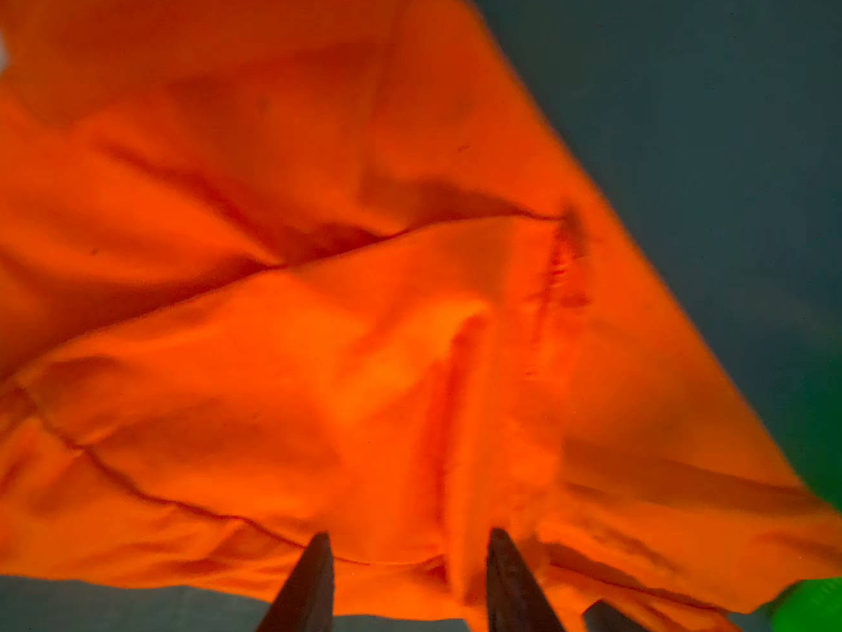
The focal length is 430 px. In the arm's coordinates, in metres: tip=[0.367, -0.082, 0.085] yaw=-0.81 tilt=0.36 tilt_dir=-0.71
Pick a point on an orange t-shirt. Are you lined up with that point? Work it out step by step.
Orange t-shirt: at (260, 293)
Going straight down, the gripper lands at: (344, 354)
Gap right in the picture ≈ -0.023 m
Gap up in the picture ≈ 0.025 m
Picture right, in the arm's axes = (cos(yaw), sin(yaw)) = (cos(-0.81), sin(-0.81)) = (0.689, -0.724)
Picture up, in the arm's axes = (-sin(yaw), cos(yaw)) = (0.724, 0.689)
Move = gap right × picture right + gap up × picture up = -0.023 × (0.689, -0.724) + 0.025 × (0.724, 0.689) = (0.002, 0.034) m
Target = tip + move = (0.367, -0.082) + (0.002, 0.034) = (0.369, -0.048) m
Distance to move = √(0.002² + 0.034²) = 0.034 m
Lined up (within 0.02 m)? 0.034 ≥ 0.02, so no
